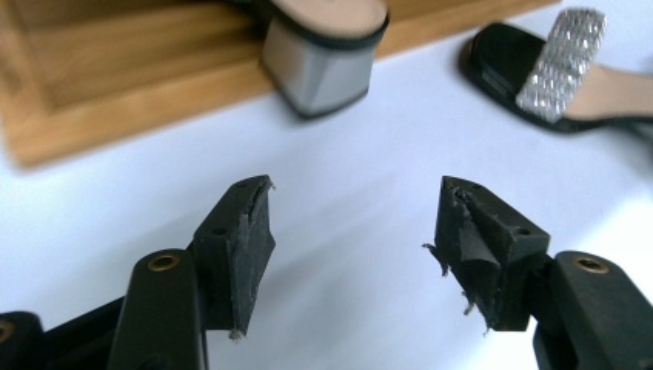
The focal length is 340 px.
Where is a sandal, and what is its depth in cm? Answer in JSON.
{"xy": [586, 96], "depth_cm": 24.9}
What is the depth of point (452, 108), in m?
0.23
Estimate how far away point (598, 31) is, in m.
0.23
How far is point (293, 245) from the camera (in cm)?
16.4
